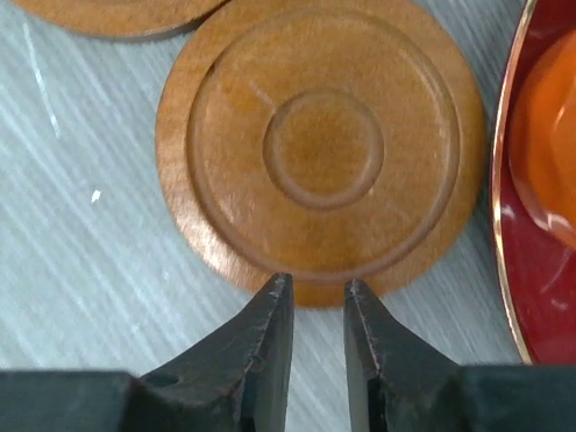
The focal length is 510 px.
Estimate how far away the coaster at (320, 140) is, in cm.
17.1
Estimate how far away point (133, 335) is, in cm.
18.5
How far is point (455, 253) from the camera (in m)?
0.187
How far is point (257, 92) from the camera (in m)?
0.165
